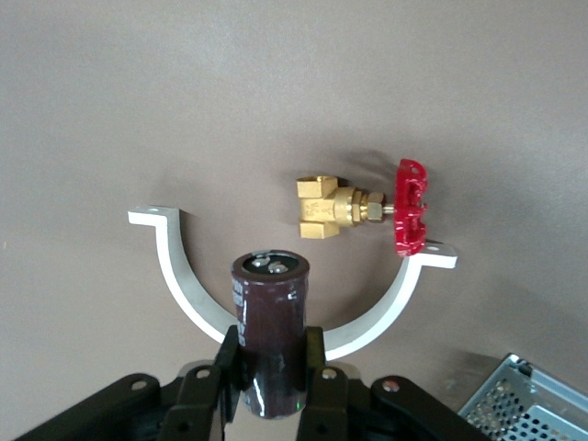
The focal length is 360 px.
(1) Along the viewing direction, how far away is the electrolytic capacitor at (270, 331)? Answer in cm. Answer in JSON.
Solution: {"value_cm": 13.3}
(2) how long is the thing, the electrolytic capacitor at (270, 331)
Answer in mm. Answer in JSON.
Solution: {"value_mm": 67}
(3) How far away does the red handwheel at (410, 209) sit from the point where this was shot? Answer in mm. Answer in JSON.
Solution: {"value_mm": 171}
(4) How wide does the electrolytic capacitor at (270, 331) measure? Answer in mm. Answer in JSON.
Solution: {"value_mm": 26}
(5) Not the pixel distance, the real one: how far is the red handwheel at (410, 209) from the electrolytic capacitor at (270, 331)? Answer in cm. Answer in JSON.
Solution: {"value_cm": 8.8}
